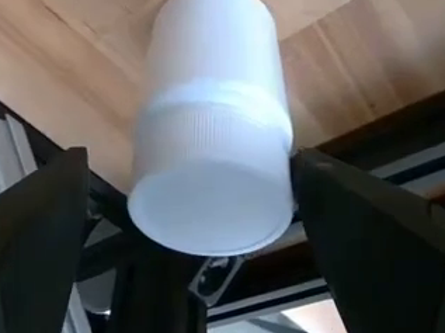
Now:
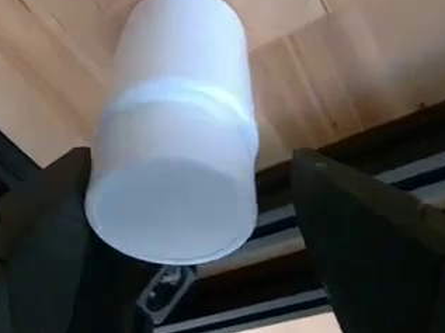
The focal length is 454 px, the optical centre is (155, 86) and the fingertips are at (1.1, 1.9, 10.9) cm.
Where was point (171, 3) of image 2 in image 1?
[198, 1]
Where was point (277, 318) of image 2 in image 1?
[325, 294]
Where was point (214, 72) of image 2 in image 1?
[244, 70]
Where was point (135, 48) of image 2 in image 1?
[165, 50]
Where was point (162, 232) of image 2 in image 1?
[201, 227]
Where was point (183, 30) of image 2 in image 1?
[213, 29]
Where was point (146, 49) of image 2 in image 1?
[176, 51]
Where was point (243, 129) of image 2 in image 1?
[276, 123]
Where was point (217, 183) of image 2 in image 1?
[250, 180]
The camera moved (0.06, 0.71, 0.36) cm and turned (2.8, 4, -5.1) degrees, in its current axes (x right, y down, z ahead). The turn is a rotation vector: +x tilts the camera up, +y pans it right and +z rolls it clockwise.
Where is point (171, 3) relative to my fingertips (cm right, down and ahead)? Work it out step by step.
In image 1: (198, 1)
Lens distortion: small
With the camera's turn undone = (198, 1) rotated by (-2.8, -4, 5.1) degrees = (172, 27)
Disparity in y = 27 - 3 = 24 px
Pixels from centre = 27 - 86 = -59 px
Depth = (focal length * move down - pixels from centre * move ahead) / disparity = (454 * 0.71 - (-59) * 0.36) / 24 = (322.34 - (-21.24)) / 24 = 343.58 / 24 = 14.3 cm
Right of the camera = (x - centre x) * depth / focal length = (171 - 155) * 14.3 / 454 = 0.5 cm
Down from the camera = (y - centre y) * depth / focal length = (3 - 86) * 14.3 / 454 = -2.6 cm
Offset = (right, down, depth) - fingertips = (0.5, -2.6, 14.3) - (1.1, 1.9, 10.9) = (-0.6, -4.5, 3.4) cm
Would the fingertips close on that exact spot? no
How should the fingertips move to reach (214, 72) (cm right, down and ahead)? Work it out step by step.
In image 1: (244, 70)
Lens distortion: small
With the camera's turn undone = (244, 70) rotated by (-2.8, -4, 5.1) degrees = (212, 99)
Disparity in y = 99 - 72 = 27 px
Pixels from centre = 99 - 86 = 13 px
Depth = (focal length * move down - pixels from centre * move ahead) / disparity = (454 * 0.71 - 13 * 0.36) / 27 = (322.34 - 4.68) / 27 = 317.66 / 27 = 11.8 cm
Right of the camera = (x - centre x) * depth / focal length = (214 - 155) * 11.8 / 454 = 1.5 cm
Down from the camera = (y - centre y) * depth / focal length = (72 - 86) * 11.8 / 454 = -0.4 cm
Offset = (right, down, depth) - fingertips = (1.5, -0.4, 11.8) - (1.1, 1.9, 10.9) = (0.4, -2.3, 0.9) cm
Would the fingertips close on that exact spot? no
